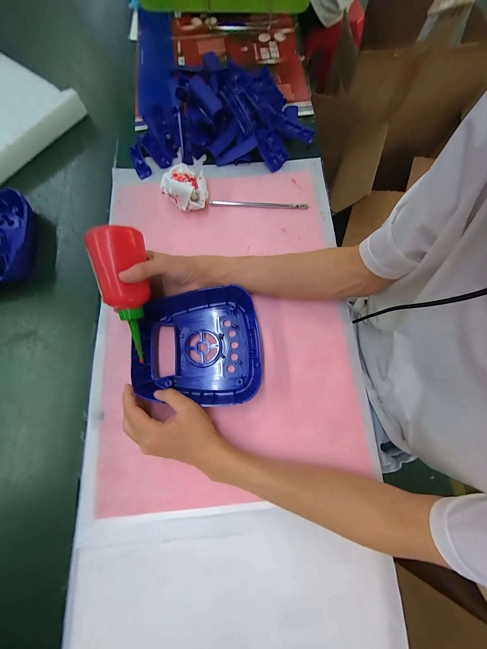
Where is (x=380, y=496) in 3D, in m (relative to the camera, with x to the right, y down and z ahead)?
(0.155, 0.195, 0.272)

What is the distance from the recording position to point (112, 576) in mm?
295

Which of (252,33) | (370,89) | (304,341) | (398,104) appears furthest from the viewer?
(398,104)

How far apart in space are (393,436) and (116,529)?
445mm

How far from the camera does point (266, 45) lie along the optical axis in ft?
1.861

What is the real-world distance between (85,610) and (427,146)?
162.3 cm

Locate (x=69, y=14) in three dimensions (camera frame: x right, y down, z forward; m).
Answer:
(-0.563, -1.005, 0.780)

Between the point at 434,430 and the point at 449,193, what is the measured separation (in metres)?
0.289

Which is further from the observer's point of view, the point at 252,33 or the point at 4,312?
the point at 252,33

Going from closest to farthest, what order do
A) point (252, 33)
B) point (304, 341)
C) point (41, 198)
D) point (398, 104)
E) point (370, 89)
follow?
point (304, 341) → point (41, 198) → point (252, 33) → point (370, 89) → point (398, 104)

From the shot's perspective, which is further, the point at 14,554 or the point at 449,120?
the point at 449,120

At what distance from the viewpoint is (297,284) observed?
358 mm

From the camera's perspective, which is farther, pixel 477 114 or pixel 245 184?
pixel 245 184

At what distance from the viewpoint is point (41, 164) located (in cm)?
48.6

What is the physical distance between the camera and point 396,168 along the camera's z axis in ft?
3.473

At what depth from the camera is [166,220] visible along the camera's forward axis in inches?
17.11

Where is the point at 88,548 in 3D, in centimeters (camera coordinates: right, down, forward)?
(-19.5, 28.2, 30.3)

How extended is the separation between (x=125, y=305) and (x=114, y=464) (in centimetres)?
21.7

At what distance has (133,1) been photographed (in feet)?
1.906

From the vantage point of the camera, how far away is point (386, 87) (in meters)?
0.874

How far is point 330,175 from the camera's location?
109.6 centimetres

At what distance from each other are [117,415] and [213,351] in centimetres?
16.1

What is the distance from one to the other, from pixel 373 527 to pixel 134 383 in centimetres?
32.3
